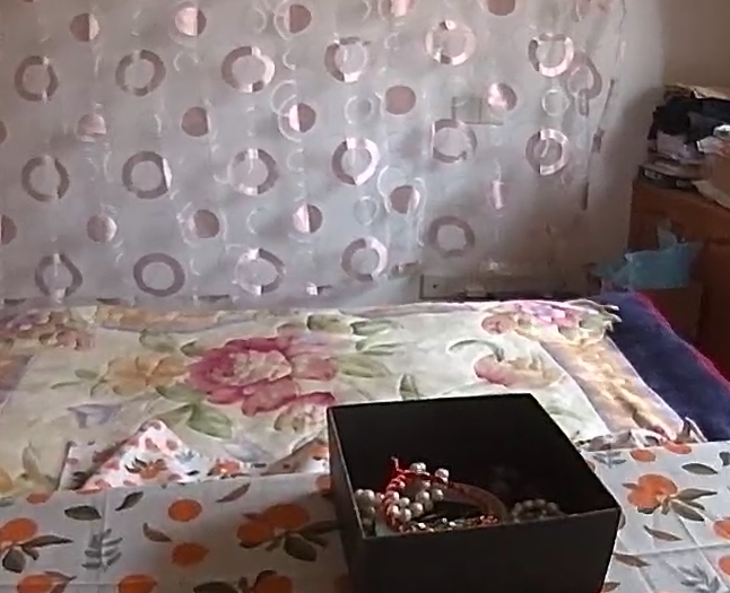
Operator: Can you tell how far the surface at (335, 295) is from the camera?
Robot: 7 feet
Operator: Can you tell how far the surface at (653, 60) is from the camera?
Robot: 7 feet
Operator: Can you tell how far the surface at (501, 337) is from the camera?
Robot: 5 feet
Operator: Can you tell how far the surface at (295, 552) is from the camera?
Robot: 1 foot
Operator: Can you tell how far the surface at (340, 478) is from the camera?
Robot: 1 foot
Operator: Can you tell how far the surface at (55, 271) is from the camera?
Robot: 7 feet
Operator: i need the depth for the surface at (280, 195)
Robot: 7 feet
